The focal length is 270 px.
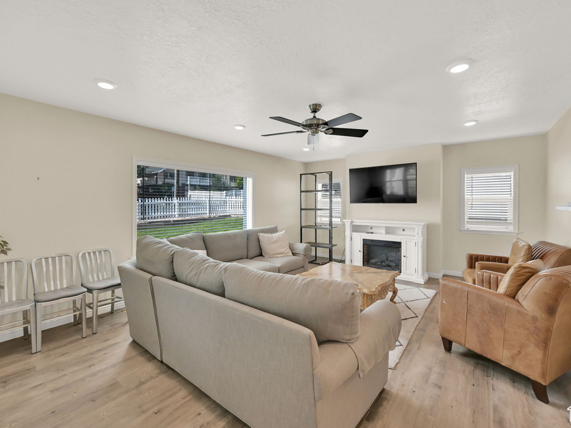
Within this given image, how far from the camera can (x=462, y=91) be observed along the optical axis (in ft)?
8.86

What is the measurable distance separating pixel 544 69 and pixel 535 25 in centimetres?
80

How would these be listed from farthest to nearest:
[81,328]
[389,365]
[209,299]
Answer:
[81,328] > [389,365] > [209,299]

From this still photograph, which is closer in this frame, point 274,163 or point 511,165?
point 511,165

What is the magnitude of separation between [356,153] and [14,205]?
5414 millimetres

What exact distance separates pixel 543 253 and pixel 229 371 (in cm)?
356

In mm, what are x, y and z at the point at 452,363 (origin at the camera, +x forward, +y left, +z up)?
(2386, -1432, -1288)

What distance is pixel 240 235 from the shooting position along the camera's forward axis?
4466 millimetres

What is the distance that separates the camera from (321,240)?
684 centimetres

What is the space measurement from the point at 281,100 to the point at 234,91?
0.50m

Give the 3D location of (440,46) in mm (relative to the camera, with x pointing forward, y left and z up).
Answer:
(1912, -1068, 1156)

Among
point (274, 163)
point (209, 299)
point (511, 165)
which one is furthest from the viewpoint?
point (274, 163)

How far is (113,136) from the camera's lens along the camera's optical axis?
3384 mm

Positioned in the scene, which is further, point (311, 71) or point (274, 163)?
point (274, 163)

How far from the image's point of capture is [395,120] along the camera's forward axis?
354 centimetres

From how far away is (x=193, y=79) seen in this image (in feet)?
7.67

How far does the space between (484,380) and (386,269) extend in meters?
3.12

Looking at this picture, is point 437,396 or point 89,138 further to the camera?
point 89,138

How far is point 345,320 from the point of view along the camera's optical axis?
132cm

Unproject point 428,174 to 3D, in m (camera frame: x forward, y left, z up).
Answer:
(5.02, -2.58, 0.72)

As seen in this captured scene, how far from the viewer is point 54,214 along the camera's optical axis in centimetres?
291

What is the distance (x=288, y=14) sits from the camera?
1560mm

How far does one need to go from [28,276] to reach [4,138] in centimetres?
144
